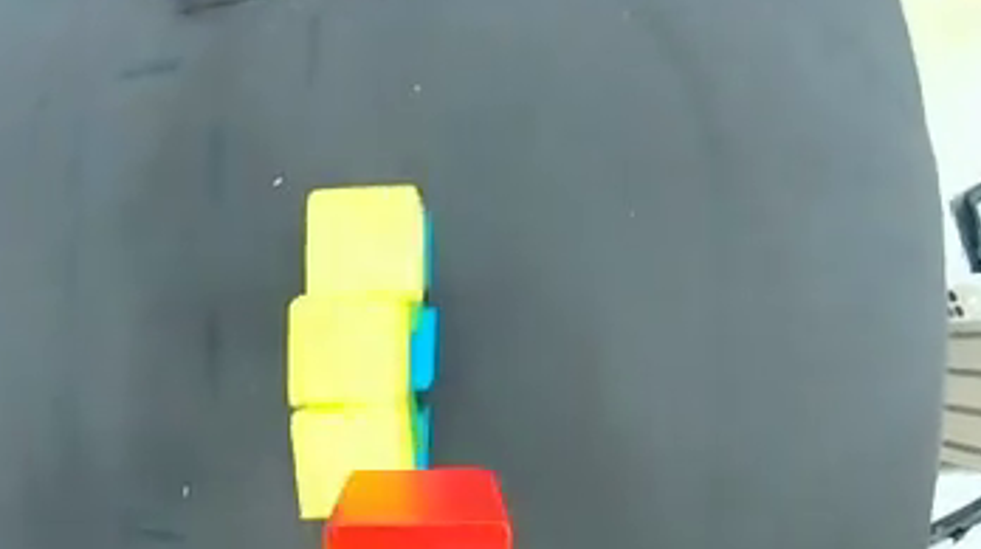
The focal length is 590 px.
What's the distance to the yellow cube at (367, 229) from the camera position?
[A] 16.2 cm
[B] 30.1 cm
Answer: A
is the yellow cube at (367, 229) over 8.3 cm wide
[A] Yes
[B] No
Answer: B
